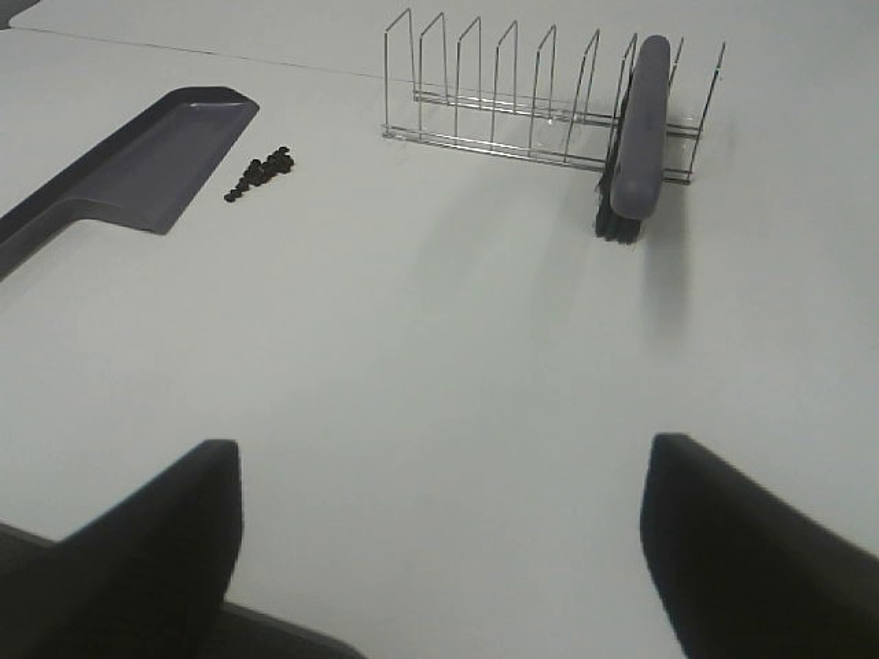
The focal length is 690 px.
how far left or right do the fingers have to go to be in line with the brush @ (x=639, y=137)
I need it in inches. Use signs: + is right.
5.2
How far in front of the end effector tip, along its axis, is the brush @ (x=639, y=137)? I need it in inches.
13.3
